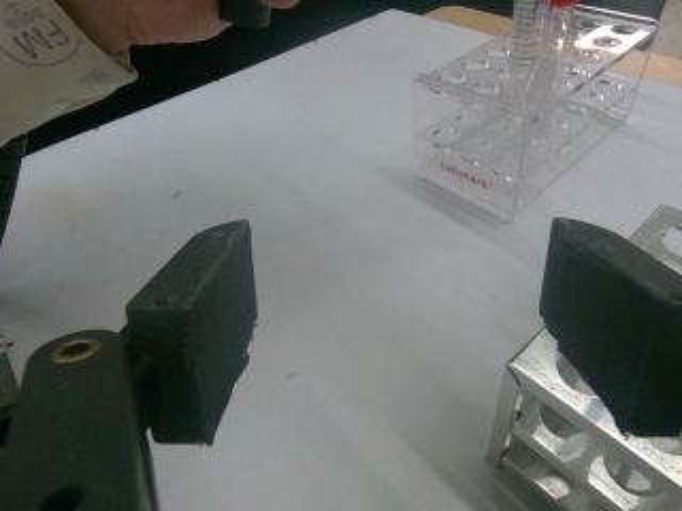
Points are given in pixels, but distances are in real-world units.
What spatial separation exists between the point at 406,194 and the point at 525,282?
0.103 m

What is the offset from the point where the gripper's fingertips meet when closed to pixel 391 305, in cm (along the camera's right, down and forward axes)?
(1.2, 2.1, 13.7)

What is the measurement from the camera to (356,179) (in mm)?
332

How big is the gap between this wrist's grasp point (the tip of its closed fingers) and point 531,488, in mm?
122

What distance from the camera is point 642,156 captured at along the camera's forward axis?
0.311 m

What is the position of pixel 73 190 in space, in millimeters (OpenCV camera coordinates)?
(-204, -50, 364)

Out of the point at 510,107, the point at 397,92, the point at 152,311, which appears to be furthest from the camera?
the point at 397,92

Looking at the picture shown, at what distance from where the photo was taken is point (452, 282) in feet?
0.838

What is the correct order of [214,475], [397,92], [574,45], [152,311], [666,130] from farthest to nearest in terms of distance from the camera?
[397,92], [666,130], [574,45], [214,475], [152,311]

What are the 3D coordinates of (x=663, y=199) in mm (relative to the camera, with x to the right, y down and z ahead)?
(203, -36, 279)

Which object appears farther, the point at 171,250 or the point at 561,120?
the point at 171,250

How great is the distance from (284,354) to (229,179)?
0.541 ft

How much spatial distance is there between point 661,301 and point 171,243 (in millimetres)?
286

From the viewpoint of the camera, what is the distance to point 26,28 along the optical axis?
0.617 ft

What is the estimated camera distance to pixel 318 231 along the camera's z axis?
298 millimetres

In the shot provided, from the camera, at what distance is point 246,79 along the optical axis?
469mm

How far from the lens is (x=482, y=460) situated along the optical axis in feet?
0.614

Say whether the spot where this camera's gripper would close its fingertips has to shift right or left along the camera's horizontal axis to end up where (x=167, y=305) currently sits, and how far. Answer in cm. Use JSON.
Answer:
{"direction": "left", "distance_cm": 4.1}

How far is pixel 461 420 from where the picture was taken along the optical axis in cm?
20.0

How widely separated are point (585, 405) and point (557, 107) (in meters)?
0.185

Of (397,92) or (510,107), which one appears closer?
(510,107)

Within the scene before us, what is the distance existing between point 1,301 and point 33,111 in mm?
137

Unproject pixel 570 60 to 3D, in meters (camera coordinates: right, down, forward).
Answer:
(0.140, -0.119, 0.274)

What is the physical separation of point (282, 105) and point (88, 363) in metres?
0.387

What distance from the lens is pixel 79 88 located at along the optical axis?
20.9cm

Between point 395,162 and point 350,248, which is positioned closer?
point 350,248

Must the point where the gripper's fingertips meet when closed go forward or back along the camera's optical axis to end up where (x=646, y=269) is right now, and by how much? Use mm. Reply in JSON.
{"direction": "back", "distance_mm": 35}
